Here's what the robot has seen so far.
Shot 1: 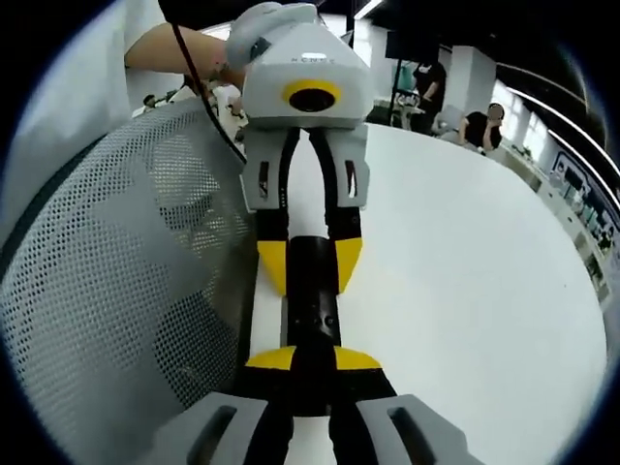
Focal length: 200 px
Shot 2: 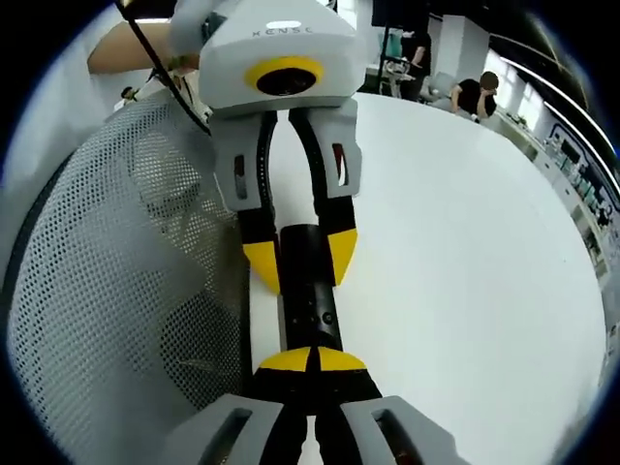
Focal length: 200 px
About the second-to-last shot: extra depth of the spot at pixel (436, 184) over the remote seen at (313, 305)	176 mm
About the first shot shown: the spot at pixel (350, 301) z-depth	169 mm
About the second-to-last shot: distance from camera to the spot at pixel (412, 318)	157 mm
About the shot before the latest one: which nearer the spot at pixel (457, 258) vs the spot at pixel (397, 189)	the spot at pixel (457, 258)
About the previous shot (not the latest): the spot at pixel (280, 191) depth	148 mm
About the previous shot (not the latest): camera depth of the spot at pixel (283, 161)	141 mm
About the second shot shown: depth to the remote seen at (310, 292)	149 mm
